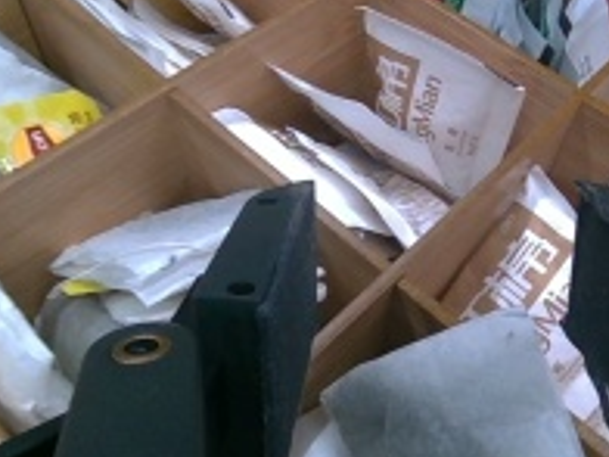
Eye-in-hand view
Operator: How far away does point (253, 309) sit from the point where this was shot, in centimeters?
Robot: 7.1
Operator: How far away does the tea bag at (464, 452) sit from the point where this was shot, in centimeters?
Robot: 10.9
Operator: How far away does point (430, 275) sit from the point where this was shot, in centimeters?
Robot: 14.6
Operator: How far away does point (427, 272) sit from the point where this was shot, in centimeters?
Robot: 14.3
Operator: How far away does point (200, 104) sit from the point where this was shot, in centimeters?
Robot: 16.8
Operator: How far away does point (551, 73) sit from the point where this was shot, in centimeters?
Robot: 16.0
